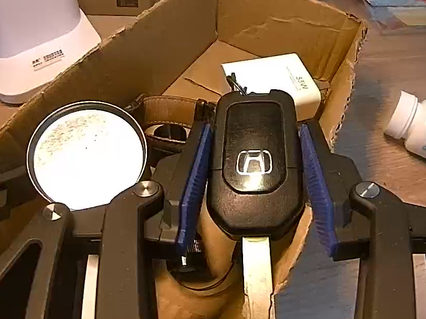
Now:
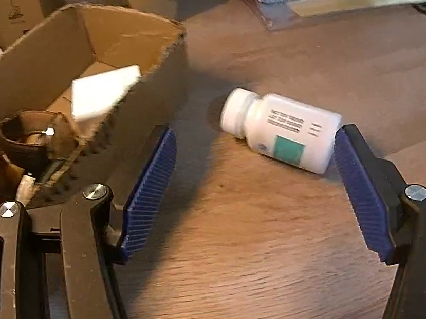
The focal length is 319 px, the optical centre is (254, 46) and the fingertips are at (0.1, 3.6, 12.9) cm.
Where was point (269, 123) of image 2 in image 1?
out of view
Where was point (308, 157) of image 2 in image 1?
out of view
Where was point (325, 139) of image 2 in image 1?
out of view
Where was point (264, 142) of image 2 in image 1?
out of view
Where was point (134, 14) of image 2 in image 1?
out of view
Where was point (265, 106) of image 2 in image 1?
out of view
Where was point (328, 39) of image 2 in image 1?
out of view
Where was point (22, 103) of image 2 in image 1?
[144, 85]
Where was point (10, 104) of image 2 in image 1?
[133, 86]
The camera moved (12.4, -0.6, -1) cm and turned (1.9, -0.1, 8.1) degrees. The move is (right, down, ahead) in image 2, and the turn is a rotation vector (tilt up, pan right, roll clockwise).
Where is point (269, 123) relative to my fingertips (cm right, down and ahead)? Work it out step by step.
In image 1: out of view, so can't triangulate
Depth by eye ≈ 19.5 cm
Right of the camera = (x - centre x) * depth / focal length = (269 - 254) * 19.5 / 319 = 0.9 cm
Down from the camera = (y - centre y) * depth / focal length = (123 - 46) * 19.5 / 319 = 4.7 cm
Offset = (right, down, depth) - fingertips = (0.9, 4.7, 19.5) - (0.1, 3.6, 12.9) = (0.8, 1.1, 6.6) cm
Between the fingers? no
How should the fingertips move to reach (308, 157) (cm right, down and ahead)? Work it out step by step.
In image 1: out of view, so can't triangulate
Depth by eye ≈ 18.2 cm
Right of the camera ≈ 3.2 cm
Down from the camera ≈ 6.7 cm
Offset = (right, down, depth) - fingertips = (3.2, 6.7, 18.2) - (0.1, 3.6, 12.9) = (3.1, 3.1, 5.3) cm
Between the fingers? no
